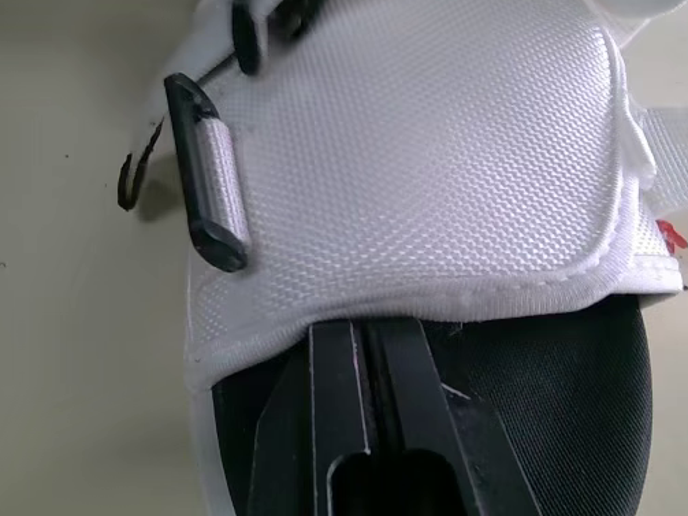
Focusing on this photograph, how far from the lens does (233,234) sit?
0.299 ft

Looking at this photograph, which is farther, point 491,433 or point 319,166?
point 319,166

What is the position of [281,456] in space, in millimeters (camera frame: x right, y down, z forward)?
(-8, 24, 64)

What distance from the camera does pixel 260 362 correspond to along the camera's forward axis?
9.1cm

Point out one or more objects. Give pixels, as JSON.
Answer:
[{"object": "red tag", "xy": [669, 236]}]

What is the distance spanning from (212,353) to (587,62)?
9.9 centimetres

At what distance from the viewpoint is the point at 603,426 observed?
0.342 feet

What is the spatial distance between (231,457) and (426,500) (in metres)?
0.05

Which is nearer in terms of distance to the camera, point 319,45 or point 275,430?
point 275,430

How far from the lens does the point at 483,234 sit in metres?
0.09

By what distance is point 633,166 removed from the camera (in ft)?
0.36

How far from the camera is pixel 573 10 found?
126 mm

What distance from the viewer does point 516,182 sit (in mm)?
99

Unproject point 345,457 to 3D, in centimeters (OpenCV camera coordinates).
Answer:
(0.0, 2.3, 6.1)

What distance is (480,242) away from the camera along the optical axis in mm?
91

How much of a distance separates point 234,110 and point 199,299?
4.1 cm
